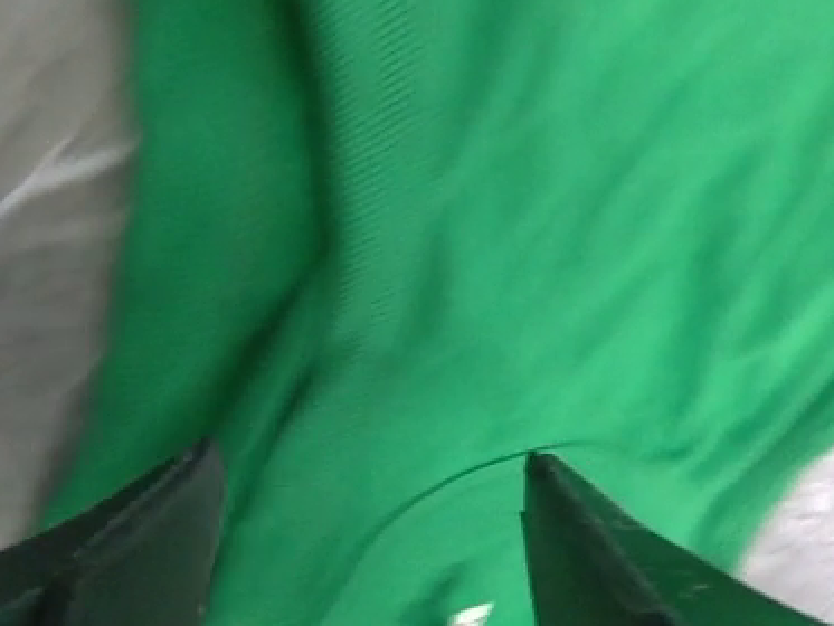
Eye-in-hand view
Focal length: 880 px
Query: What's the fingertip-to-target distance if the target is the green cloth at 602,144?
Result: about 9.1 cm
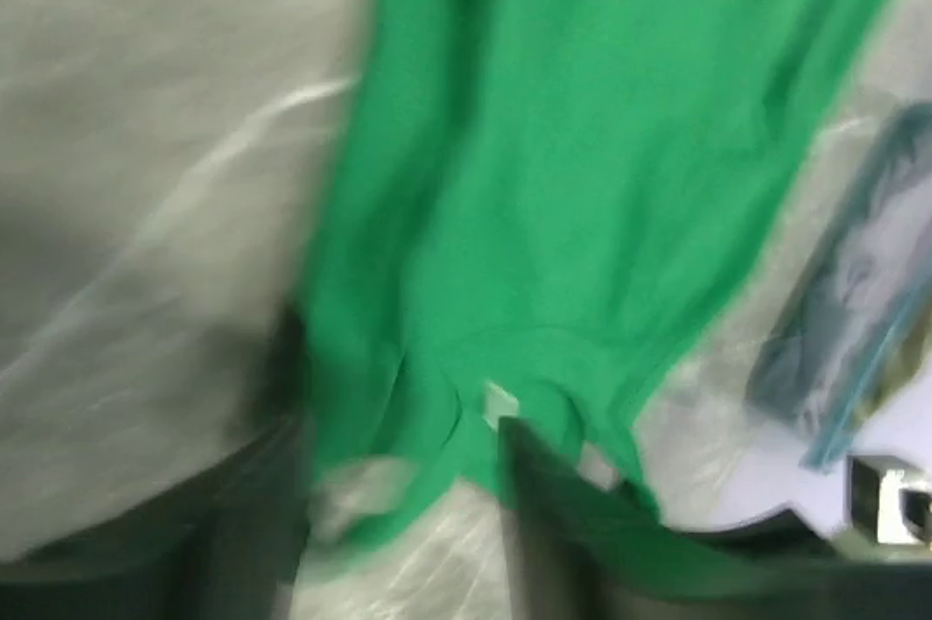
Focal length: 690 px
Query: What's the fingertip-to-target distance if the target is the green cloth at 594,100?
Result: about 14.6 cm
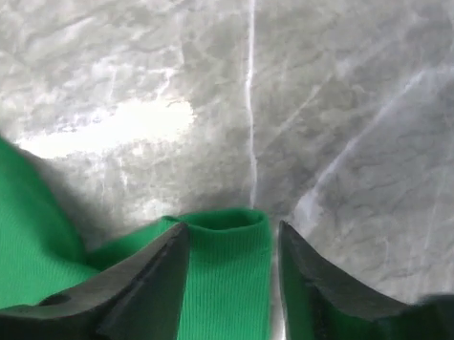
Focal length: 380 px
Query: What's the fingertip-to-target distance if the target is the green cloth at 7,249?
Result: about 10.5 cm
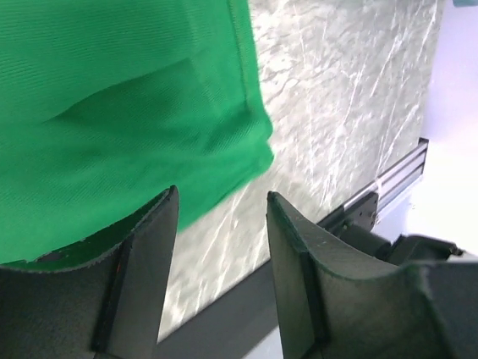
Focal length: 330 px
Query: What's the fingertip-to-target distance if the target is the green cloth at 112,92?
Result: about 9.5 cm
